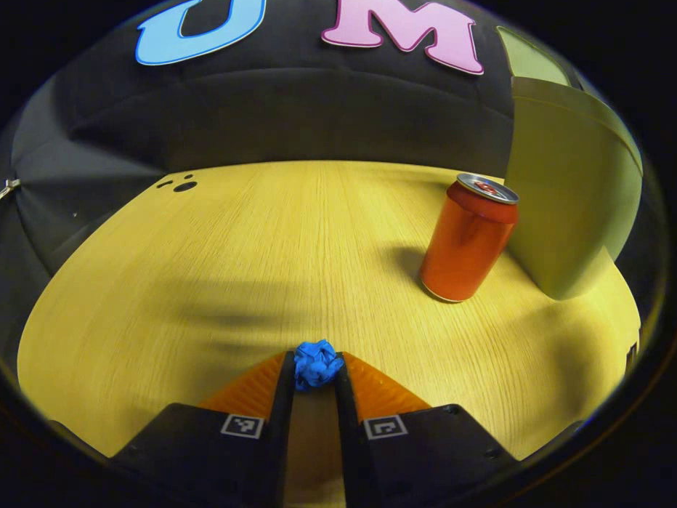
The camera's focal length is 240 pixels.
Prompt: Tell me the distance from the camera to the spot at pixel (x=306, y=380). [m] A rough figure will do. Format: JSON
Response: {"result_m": 0.12}

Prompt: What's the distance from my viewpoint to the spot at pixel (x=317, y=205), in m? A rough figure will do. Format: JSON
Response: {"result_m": 0.34}

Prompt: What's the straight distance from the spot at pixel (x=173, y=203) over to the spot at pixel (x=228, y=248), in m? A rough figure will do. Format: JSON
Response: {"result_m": 0.22}

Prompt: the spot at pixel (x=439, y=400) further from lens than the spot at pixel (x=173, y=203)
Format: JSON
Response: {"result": false}

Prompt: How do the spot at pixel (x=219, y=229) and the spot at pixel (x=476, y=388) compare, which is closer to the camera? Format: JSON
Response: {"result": "spot at pixel (x=476, y=388)"}

